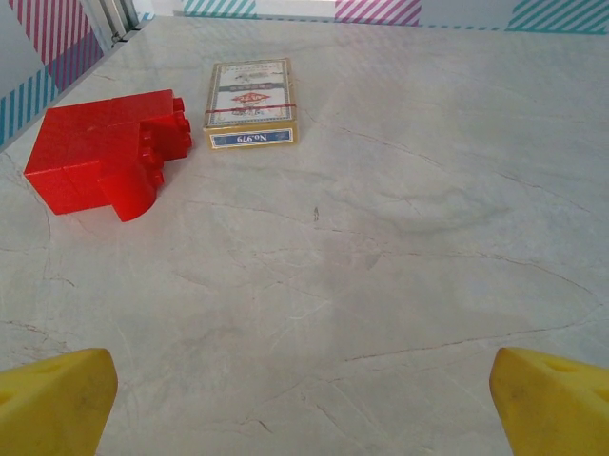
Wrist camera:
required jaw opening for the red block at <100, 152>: 87 mm
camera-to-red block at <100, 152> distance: 197 mm
